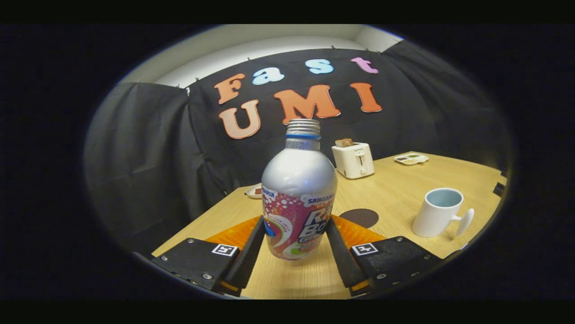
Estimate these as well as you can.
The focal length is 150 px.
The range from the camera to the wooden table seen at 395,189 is 35.4 centimetres.
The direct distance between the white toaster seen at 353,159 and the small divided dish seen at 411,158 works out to 30.1 centimetres.
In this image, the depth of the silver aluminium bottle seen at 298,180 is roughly 10.0 centimetres.
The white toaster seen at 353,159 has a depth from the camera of 54.2 centimetres.
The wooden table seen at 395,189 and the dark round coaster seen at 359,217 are 17.8 centimetres apart.
